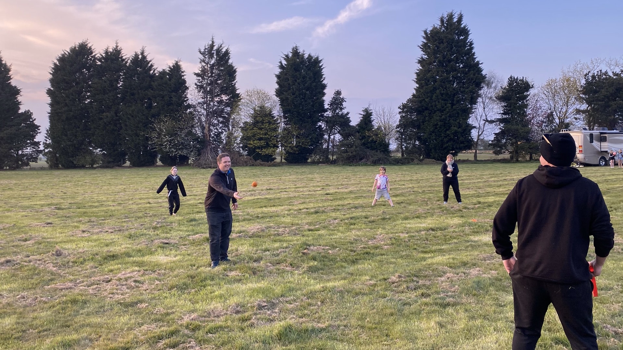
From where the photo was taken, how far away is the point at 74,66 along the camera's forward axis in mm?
42844

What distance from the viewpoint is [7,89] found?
4194cm

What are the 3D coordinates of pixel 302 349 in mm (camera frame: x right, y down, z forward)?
(-88, 1668, 3648)

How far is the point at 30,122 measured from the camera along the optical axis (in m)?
43.0

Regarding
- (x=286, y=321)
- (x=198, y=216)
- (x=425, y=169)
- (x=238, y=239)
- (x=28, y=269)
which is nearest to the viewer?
(x=286, y=321)

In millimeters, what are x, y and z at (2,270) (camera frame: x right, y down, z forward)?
(-5120, 1587, 6312)

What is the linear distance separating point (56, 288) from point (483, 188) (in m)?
16.2

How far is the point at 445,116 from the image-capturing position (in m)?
41.0

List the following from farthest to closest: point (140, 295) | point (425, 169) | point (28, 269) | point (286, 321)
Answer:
1. point (425, 169)
2. point (28, 269)
3. point (140, 295)
4. point (286, 321)

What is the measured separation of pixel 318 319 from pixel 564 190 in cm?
283

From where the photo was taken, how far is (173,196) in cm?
1168

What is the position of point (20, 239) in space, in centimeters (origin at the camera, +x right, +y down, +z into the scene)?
(-655, 144, 858)

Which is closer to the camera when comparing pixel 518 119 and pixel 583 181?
pixel 583 181

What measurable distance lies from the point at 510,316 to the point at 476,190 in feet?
43.7

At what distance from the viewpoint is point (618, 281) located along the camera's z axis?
17.4ft

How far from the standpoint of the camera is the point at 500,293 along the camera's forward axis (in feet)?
16.4

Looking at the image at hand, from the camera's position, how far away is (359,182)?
68.4 feet

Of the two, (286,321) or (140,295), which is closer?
(286,321)

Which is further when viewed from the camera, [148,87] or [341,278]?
[148,87]

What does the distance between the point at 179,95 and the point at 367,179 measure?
94.4ft

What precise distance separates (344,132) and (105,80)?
27.5 m

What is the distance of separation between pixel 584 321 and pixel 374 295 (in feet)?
9.04

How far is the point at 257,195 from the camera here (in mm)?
15938
